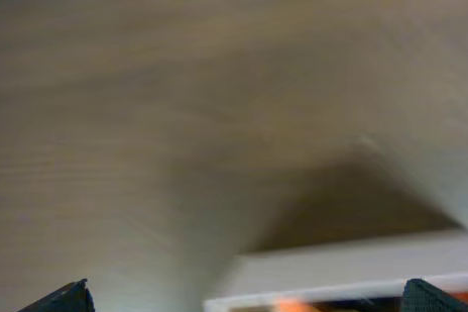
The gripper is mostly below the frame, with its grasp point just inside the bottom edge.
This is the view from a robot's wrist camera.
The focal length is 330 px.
(1) how far sideways is the container at (349,272) from the tool tip
Solution: The TCP must translate sideways to align with the container at (349,272), by 2.6 in to the right.
(2) Tell me the distance from the viewpoint to the container at (349,272).
Solution: The camera sees the container at (349,272) at a depth of 8.5 in.
